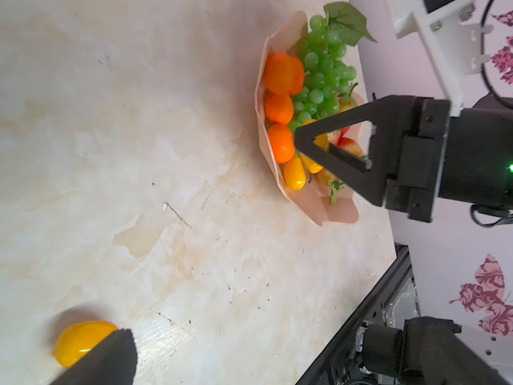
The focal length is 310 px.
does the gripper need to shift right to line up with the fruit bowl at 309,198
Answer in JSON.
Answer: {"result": true}
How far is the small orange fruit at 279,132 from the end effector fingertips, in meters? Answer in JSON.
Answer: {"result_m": 0.275}
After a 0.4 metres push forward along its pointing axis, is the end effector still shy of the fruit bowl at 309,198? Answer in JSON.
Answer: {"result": false}
